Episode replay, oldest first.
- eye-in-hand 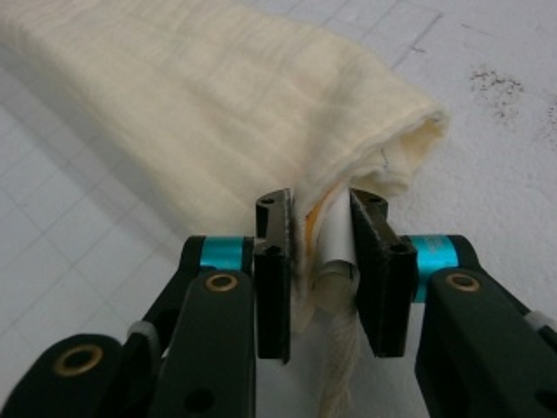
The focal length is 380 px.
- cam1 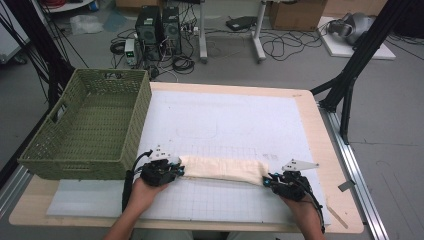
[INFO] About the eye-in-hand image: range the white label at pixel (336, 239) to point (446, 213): 2 in.
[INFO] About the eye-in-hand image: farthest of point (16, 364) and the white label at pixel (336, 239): Point (16, 364).
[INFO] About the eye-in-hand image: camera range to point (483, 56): 6 in.
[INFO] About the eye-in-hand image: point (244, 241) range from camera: 3 in.
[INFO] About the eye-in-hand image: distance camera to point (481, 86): 5 in.
